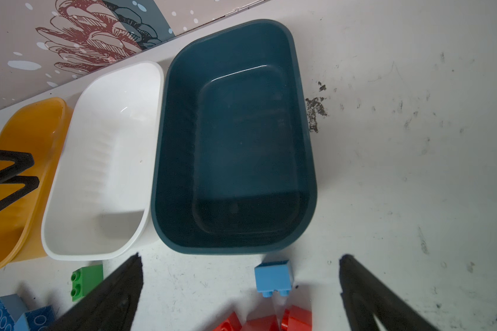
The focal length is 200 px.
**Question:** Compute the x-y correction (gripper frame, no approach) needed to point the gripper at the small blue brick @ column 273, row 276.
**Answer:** Right by 1.2 in; down by 3.5 in

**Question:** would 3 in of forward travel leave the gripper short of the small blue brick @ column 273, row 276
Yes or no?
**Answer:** No

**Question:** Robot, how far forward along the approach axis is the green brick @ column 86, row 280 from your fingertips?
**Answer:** Approx. 3.8 in

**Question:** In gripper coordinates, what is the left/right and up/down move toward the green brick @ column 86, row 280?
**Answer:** Left by 7.7 in; down by 6.4 in

